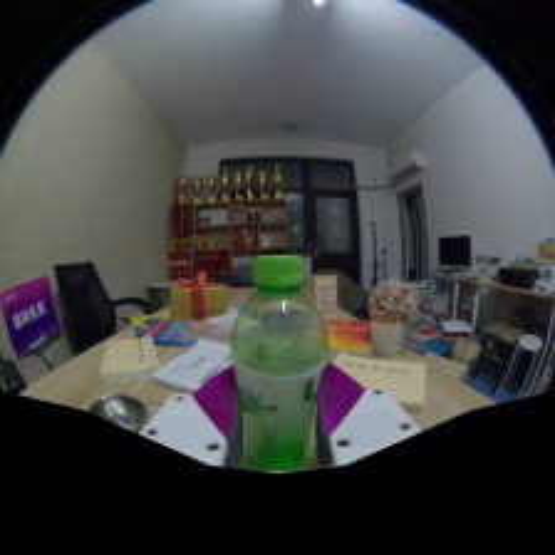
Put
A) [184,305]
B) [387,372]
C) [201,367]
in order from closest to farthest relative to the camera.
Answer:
1. [387,372]
2. [201,367]
3. [184,305]

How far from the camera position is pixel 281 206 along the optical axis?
3.151m

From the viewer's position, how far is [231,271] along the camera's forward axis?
304.4cm

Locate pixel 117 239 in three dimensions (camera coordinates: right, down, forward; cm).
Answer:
(-161.1, -37.2, 169.1)

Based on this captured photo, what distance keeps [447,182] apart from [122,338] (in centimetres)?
321.2

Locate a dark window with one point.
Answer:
[325, 211]

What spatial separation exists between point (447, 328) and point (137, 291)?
313.4 cm

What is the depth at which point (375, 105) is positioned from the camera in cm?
192.6

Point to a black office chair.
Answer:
[95,303]

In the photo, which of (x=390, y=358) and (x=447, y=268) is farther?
(x=447, y=268)

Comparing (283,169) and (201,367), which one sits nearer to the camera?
(201,367)

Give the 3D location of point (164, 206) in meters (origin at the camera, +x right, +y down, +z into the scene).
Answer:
(-1.642, -0.999, 2.692)

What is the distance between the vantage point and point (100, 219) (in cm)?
137.0

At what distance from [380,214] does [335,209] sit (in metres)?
0.855

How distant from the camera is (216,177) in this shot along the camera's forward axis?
302.6cm

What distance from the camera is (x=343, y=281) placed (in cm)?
280.1

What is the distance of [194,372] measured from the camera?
13.03 inches

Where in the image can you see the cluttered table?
[452,395]

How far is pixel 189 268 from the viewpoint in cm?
301.8

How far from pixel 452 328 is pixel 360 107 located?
281.8cm

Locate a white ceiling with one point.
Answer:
[273,63]
